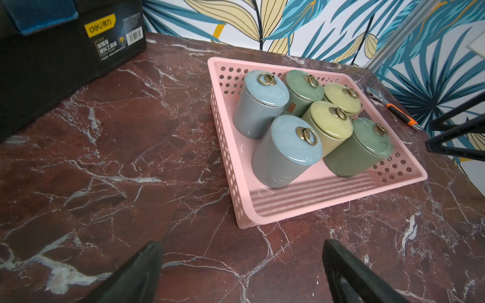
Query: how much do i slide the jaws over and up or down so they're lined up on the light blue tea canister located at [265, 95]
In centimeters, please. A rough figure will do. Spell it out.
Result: Four centimetres to the right, four centimetres up
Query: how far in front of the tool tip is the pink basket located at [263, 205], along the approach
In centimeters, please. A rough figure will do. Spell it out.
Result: Fourteen centimetres
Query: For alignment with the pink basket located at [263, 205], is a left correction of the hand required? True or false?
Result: False
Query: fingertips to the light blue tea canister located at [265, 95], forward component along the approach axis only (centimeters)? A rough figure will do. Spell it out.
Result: Twenty-one centimetres
